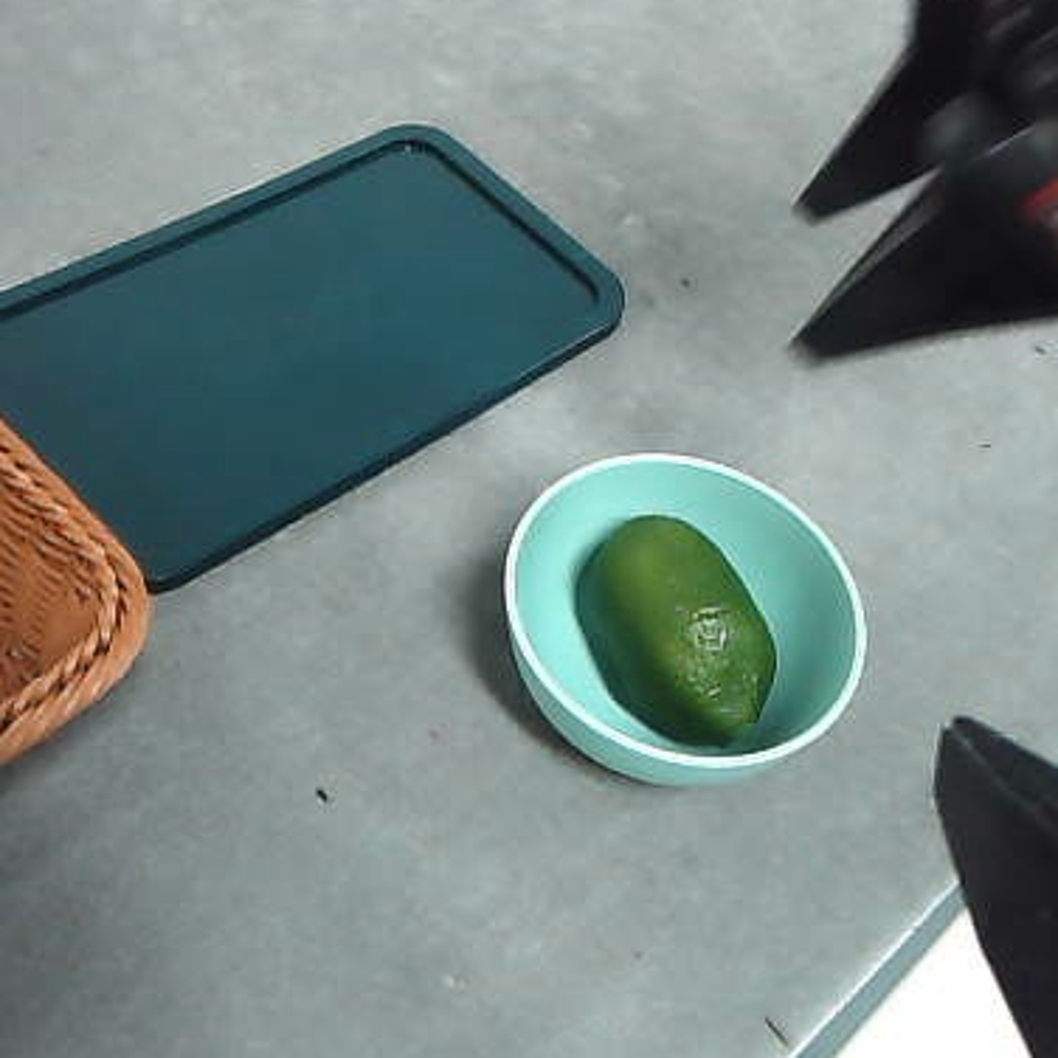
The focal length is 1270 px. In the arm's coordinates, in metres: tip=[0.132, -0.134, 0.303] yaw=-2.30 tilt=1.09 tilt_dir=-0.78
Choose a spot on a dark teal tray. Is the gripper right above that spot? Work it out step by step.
Dark teal tray: at (282, 341)
Going straight down, the gripper lands: below the picture
Gap right in the picture ~ -0.059 m
Gap up in the picture ~ 0.335 m
Picture right, in the arm's axes = (cos(yaw), sin(yaw)) = (cos(-2.30), sin(-2.30)) = (-0.666, -0.746)
Picture up, in the arm's axes = (-sin(yaw), cos(yaw)) = (0.746, -0.666)
Move = gap right * picture right + gap up * picture up = -0.059 * (-0.666, -0.746) + 0.335 * (0.746, -0.666) = (0.289, -0.179) m
Target = tip + move = (0.132, -0.134) + (0.289, -0.179) = (0.421, -0.313) m
Length of the move = sqrt(0.289**2 + (-0.179)**2) = 0.340 m
Lined up (within 0.02 m)? 0.340 >= 0.02, so no
